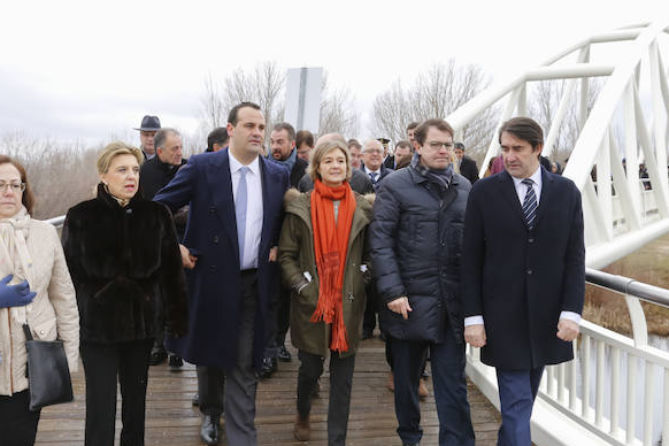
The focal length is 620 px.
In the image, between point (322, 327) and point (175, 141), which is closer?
point (322, 327)

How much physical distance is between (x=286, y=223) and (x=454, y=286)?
3.15ft

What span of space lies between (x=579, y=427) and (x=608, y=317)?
600 inches

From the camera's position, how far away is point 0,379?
2.34m

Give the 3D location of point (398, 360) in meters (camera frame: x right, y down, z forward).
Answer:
(0.35, 0.76, 3.46)

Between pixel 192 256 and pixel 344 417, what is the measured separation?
3.96 ft

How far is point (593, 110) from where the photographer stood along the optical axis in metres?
10.9

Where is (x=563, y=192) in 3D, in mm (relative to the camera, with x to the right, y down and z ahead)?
(1079, -144, 2937)

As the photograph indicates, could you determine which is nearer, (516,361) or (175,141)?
(516,361)

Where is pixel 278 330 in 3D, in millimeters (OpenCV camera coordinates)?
(-374, 721, 4207)

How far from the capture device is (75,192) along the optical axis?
37.9m

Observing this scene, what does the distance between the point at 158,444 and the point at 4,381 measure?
1565 millimetres

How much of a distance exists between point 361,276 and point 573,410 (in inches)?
57.4

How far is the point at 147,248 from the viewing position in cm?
290

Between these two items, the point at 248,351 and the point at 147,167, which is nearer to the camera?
the point at 248,351

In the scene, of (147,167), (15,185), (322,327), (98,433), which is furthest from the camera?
(147,167)

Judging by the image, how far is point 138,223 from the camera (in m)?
2.88

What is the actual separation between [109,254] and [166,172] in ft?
7.36

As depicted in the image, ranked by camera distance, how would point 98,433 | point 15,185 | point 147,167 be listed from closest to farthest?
point 15,185, point 98,433, point 147,167

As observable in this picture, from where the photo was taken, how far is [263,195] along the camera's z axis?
343 centimetres

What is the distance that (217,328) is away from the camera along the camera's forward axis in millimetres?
3335

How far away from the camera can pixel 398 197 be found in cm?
328

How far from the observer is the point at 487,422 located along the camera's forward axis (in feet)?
13.9
